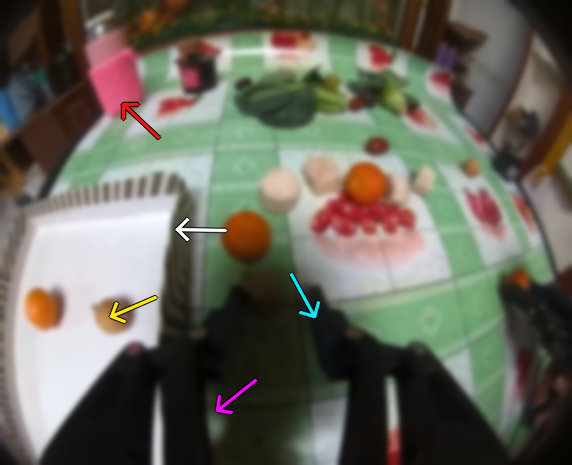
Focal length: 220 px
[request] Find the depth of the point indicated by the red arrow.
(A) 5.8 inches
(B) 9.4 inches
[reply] B
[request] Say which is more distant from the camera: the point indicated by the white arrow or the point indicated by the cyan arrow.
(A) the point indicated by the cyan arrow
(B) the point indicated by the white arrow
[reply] B
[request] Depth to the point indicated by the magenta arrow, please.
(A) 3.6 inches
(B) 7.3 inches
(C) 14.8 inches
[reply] A
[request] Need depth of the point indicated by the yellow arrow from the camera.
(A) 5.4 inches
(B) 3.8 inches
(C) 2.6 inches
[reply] B
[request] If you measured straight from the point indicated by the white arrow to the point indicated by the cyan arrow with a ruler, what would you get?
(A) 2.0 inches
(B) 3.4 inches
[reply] B
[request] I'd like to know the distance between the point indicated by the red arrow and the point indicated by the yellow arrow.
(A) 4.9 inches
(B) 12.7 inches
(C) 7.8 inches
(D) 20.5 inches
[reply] B
